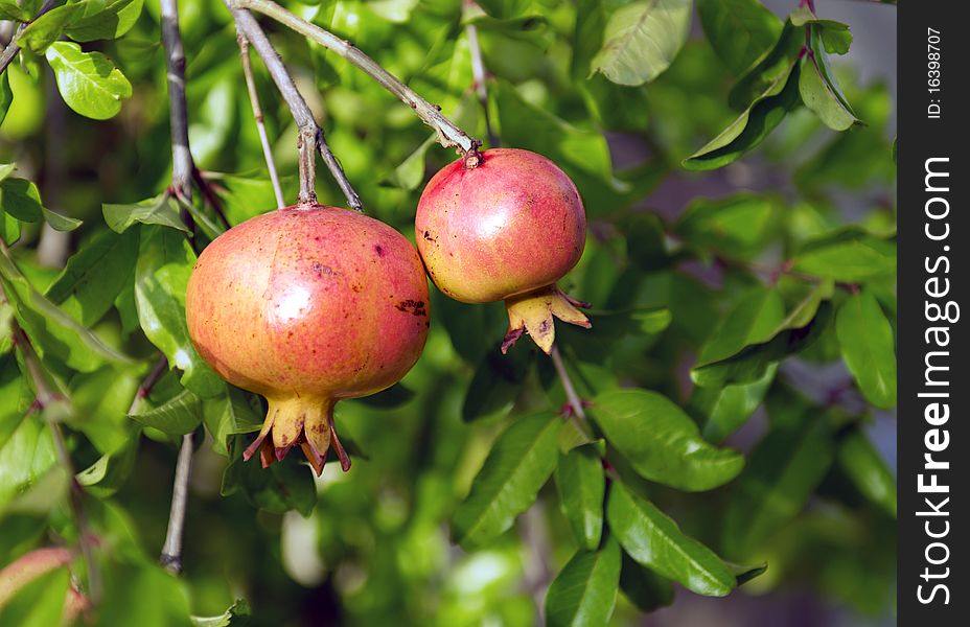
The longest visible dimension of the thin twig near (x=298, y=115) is 8.1 cm.
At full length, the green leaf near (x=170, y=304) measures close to 6.1 cm.
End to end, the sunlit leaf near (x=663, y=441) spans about 6.3 cm.
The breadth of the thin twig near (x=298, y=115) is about 0.6 cm.
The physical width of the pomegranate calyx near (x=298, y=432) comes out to 2.9 cm.
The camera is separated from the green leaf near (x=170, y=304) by 51.6 cm.
